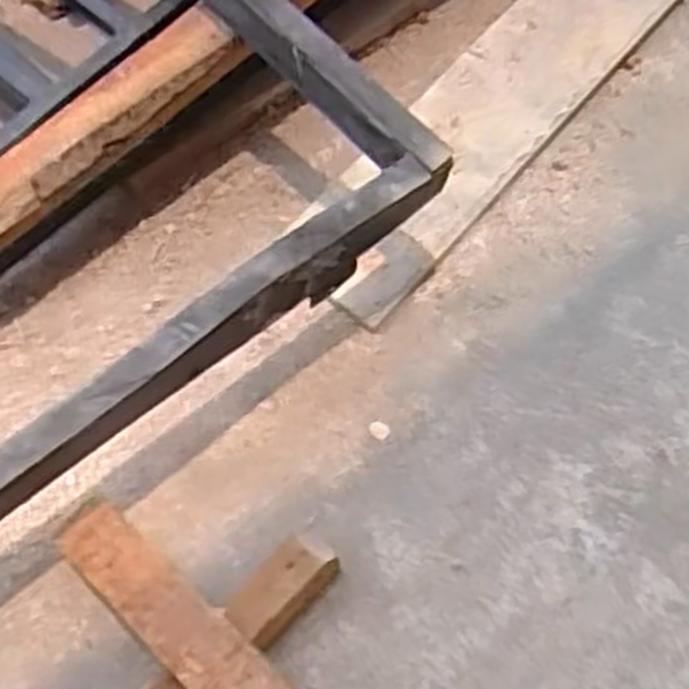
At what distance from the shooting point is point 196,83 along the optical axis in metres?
0.917

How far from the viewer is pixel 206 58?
0.913 metres

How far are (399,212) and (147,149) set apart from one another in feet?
1.037

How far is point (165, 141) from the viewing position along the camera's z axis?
39.92 inches

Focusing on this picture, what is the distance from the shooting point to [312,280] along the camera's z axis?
2.720ft

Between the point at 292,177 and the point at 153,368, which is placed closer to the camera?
the point at 153,368

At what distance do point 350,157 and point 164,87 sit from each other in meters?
0.223

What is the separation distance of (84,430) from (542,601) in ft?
1.293

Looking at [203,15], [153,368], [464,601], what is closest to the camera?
[153,368]

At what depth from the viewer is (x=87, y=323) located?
0.945 meters

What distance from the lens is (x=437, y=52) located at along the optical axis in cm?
109.1

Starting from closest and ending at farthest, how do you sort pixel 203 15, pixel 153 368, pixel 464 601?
pixel 153 368 < pixel 464 601 < pixel 203 15

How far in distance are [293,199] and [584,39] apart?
0.373m

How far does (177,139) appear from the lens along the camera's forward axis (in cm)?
102.0

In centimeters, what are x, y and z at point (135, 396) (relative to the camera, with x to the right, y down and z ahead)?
(-16.1, 4.0, 75.7)

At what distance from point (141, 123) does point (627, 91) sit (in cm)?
52.5

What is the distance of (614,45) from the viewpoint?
3.517ft

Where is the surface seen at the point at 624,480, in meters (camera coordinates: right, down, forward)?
(0.244, 0.118, 0.854)

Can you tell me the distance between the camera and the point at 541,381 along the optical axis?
903mm

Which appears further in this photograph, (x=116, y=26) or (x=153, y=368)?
(x=116, y=26)

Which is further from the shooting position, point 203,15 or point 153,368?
point 203,15

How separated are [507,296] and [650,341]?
14.0 centimetres

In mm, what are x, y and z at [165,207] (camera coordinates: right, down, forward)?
(-184, -141, 1002)
